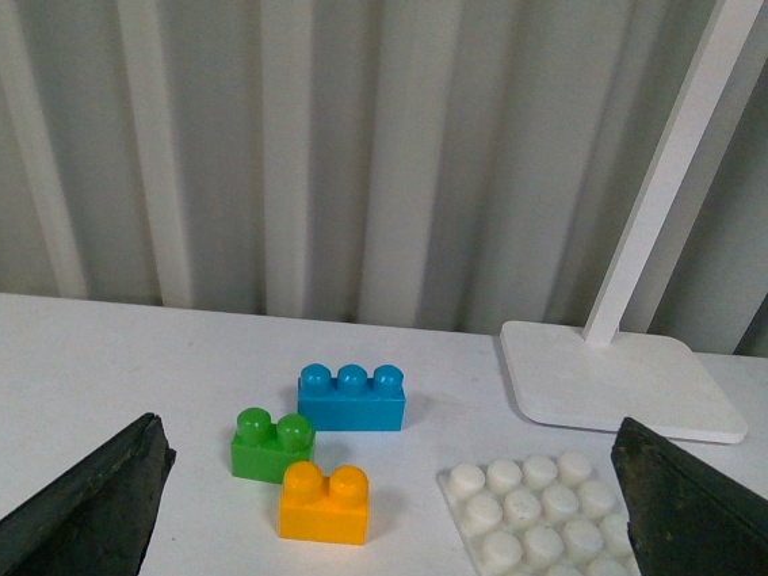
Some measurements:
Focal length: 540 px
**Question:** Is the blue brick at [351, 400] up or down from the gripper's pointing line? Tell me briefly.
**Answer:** Move the gripper down.

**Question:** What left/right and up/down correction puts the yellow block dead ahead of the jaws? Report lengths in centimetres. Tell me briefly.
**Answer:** Shift 1.6 centimetres to the left and 23.4 centimetres down.

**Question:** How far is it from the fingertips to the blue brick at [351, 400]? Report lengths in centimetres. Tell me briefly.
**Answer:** Looks like 38.4 centimetres.

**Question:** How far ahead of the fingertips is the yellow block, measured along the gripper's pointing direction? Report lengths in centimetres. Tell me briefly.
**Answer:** About 19.2 centimetres.

